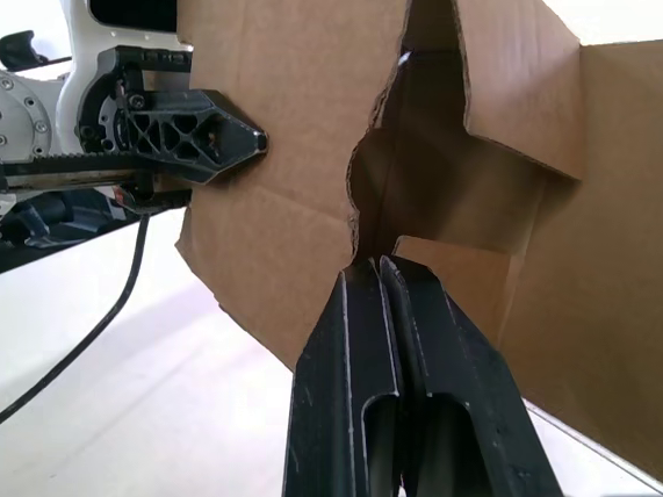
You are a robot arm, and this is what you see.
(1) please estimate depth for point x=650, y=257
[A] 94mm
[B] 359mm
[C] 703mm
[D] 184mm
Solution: A
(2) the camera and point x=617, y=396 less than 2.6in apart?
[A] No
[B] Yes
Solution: A
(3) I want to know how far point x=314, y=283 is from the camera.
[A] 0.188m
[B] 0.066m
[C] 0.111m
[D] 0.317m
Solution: C
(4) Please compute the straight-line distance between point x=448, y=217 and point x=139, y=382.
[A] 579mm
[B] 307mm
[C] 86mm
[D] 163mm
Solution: B
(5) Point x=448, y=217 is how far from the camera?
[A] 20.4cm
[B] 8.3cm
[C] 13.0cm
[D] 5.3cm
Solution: C
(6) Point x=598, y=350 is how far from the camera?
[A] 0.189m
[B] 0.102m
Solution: B
